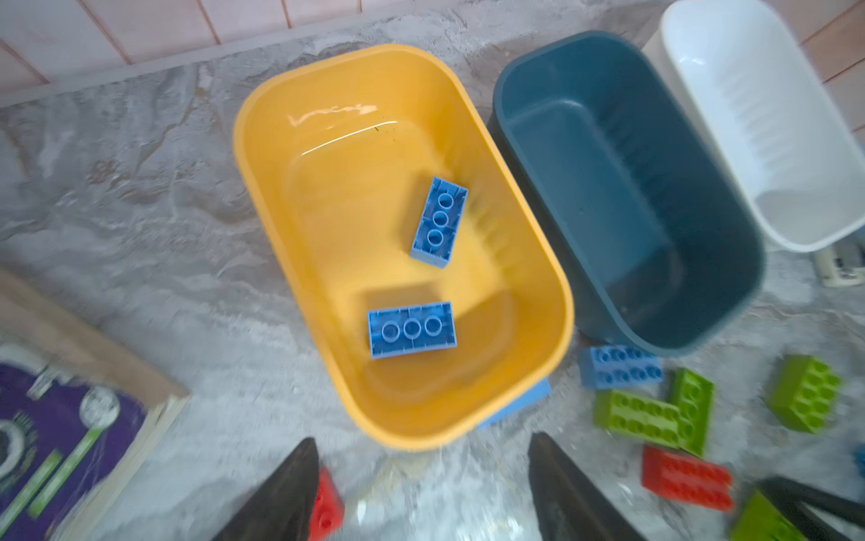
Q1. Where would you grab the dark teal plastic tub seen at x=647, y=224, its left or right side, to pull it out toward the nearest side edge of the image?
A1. right

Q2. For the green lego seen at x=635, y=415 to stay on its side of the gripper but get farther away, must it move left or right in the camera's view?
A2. right

